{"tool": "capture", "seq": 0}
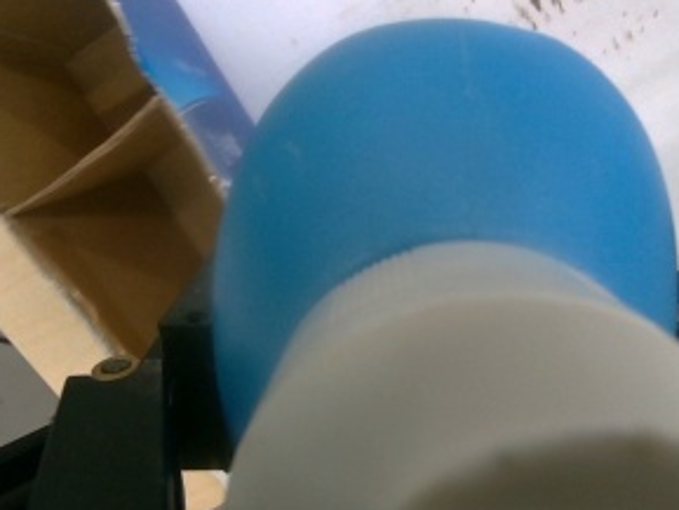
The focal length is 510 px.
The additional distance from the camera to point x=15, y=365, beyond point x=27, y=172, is 94.4 centimetres.
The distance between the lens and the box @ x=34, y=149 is 29.3 centimetres.
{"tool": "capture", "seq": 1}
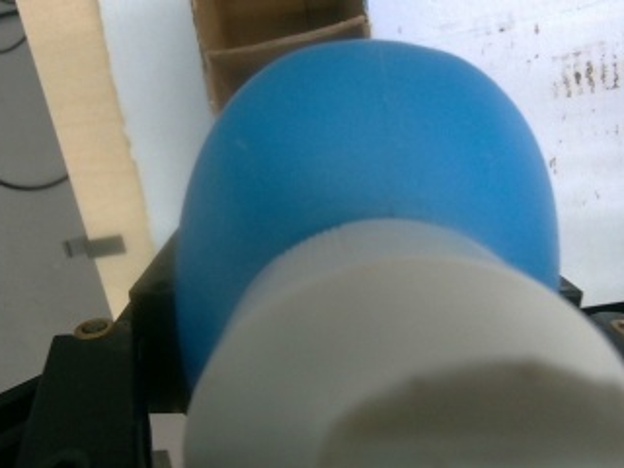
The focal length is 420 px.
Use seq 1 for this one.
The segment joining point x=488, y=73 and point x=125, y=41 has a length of 35.1 centimetres.
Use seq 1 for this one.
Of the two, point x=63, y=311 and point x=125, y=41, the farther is point x=63, y=311.
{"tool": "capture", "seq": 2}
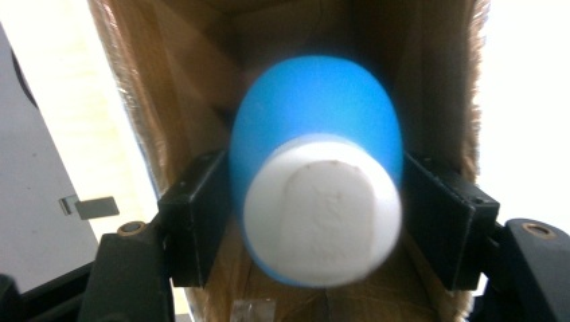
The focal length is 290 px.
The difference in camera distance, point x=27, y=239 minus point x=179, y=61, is 100.9 centimetres.
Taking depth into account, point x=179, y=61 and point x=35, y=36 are 24.3 centimetres apart.
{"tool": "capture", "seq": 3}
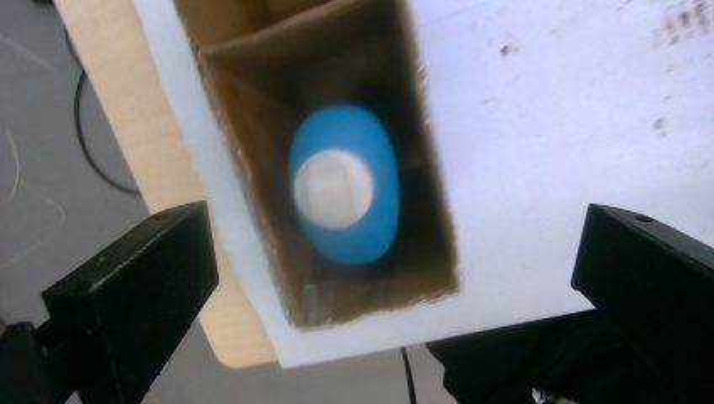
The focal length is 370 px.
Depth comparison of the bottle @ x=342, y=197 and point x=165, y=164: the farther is point x=165, y=164.
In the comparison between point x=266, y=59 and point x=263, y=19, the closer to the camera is point x=266, y=59.
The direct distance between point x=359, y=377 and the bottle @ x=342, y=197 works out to 122.2 centimetres.
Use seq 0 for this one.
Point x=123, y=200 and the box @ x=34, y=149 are 6.4 centimetres apart.
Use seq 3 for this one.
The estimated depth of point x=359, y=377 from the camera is 121.7 centimetres.
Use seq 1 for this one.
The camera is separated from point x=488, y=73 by 40.7 centimetres.
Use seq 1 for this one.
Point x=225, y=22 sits 36.2 centimetres from the camera.
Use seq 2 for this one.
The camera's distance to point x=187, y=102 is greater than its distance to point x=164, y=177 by 3.6 centimetres.
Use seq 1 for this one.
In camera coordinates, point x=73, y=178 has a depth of 44.8 centimetres.
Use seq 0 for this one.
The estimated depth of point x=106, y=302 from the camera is 27.6 centimetres.
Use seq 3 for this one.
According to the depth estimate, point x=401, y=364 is 118.0 centimetres from the camera.
